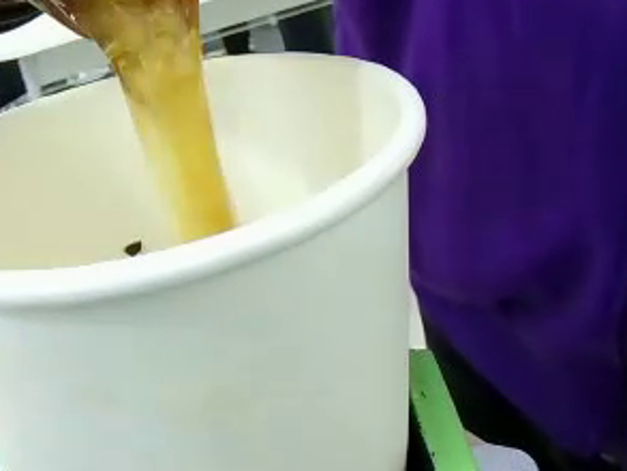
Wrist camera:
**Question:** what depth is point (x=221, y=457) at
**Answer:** 88 mm or so.

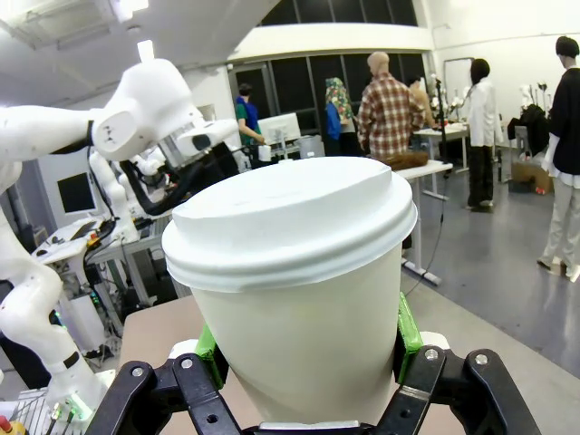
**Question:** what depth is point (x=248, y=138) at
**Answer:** 4280 mm or so.

